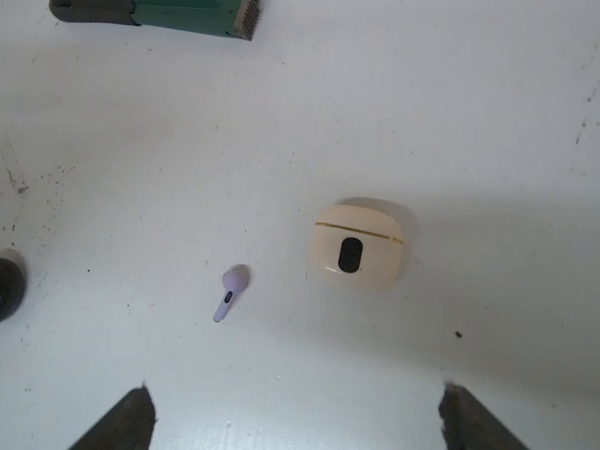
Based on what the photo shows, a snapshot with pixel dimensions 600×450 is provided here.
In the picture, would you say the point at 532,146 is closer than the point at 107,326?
Yes

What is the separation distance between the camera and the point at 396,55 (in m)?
0.24

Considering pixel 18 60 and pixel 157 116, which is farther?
pixel 18 60

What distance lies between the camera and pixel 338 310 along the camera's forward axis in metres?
0.21

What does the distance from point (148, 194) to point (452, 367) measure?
0.23 m

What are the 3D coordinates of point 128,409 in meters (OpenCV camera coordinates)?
(-0.043, 0.043, 0.086)

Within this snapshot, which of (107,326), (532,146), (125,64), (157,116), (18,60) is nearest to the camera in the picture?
(532,146)

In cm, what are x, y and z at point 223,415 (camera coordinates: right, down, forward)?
(-4.7, 10.9, 21.4)

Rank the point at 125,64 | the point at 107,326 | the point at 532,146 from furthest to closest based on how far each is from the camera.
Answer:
1. the point at 125,64
2. the point at 107,326
3. the point at 532,146

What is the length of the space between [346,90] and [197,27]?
0.14 meters

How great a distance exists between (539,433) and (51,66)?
464 millimetres

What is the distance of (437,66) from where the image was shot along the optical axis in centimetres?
23.6

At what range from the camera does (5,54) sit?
1.146 feet

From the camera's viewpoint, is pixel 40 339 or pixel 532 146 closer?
pixel 532 146

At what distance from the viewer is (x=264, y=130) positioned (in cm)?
25.5

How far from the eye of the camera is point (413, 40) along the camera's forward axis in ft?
0.81

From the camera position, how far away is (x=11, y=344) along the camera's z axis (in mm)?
262

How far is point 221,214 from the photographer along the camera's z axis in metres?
0.25

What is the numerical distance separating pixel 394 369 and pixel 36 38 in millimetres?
440

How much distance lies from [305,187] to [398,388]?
127 millimetres

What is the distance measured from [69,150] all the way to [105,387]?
18.9 cm

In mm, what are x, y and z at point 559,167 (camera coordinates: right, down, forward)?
(152, -32, 204)

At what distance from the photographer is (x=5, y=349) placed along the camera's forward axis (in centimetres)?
26.2
